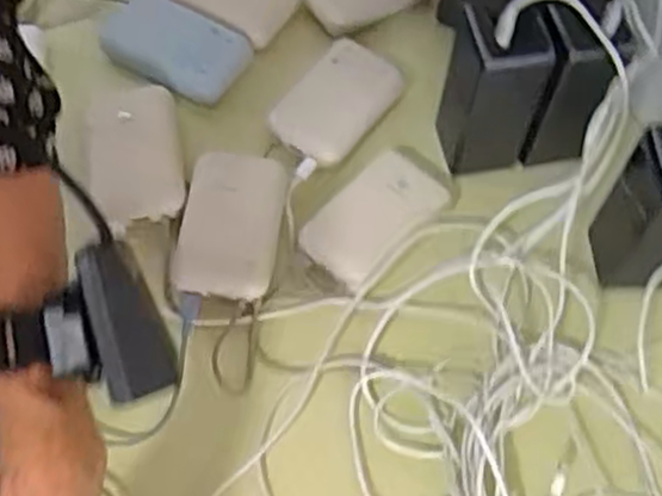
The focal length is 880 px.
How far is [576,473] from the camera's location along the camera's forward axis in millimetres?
531

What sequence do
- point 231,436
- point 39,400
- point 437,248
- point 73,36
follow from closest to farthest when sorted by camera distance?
point 39,400
point 231,436
point 437,248
point 73,36

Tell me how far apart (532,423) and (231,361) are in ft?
0.630

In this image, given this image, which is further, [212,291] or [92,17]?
[92,17]

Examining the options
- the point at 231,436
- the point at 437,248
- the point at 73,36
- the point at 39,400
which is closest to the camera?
the point at 39,400

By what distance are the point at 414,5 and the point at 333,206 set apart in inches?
8.33

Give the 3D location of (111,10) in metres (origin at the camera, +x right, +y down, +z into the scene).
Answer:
(-0.173, -0.188, 0.703)

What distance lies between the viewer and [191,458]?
0.529m

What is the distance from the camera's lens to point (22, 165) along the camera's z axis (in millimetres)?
386

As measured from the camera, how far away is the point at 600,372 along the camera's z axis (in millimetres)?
569

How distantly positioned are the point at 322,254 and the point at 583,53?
0.211 metres

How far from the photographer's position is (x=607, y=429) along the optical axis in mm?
537

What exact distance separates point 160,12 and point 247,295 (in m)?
0.255

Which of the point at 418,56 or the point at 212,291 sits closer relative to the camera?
the point at 212,291

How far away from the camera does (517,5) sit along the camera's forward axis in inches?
19.95

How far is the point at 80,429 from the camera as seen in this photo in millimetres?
388

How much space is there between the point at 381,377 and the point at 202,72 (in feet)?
0.853

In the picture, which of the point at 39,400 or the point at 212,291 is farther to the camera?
the point at 212,291

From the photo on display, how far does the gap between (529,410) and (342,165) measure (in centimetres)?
21.5

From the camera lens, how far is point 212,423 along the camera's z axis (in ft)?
1.761

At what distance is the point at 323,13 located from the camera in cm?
69.2

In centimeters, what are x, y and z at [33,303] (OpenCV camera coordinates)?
(-12.8, 2.4, 38.5)

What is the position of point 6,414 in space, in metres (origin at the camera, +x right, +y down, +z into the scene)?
(-0.137, 0.070, 0.378)
